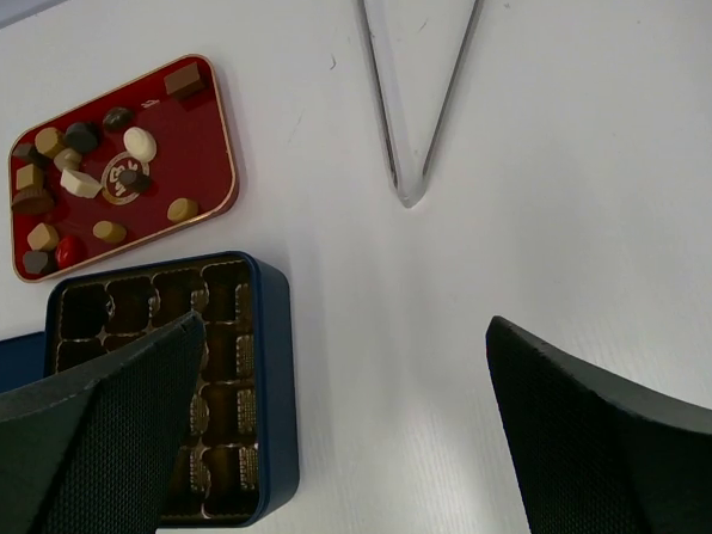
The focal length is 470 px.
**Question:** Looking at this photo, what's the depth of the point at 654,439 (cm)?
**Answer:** 6.9 cm

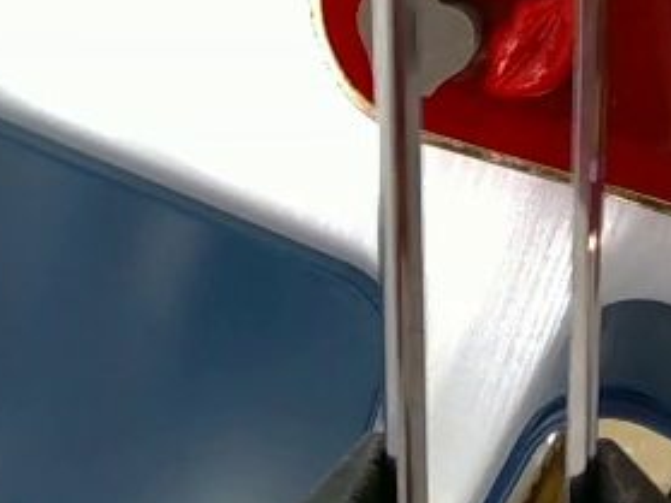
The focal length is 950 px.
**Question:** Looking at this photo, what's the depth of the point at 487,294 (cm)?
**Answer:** 24.4 cm

